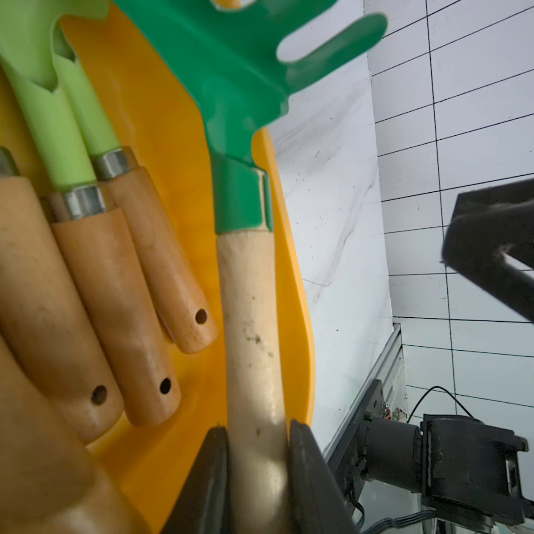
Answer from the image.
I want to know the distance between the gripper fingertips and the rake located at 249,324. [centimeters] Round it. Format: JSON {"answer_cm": 4}
